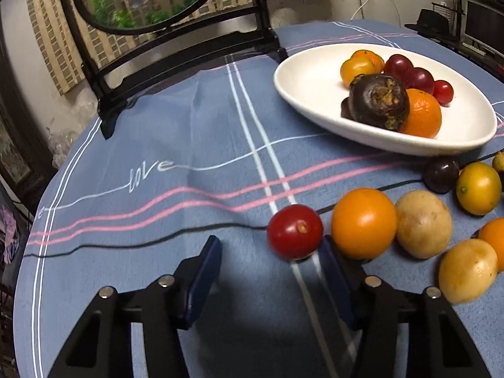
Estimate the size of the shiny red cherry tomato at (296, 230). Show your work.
True span: about 3.0 cm
Edge pixels: (273, 251), (317, 213)
Apparent span = sqrt((317 - 273)^2 + (251 - 213)^2) = 58 px
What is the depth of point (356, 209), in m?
0.10
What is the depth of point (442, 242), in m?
0.08
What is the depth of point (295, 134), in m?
0.18
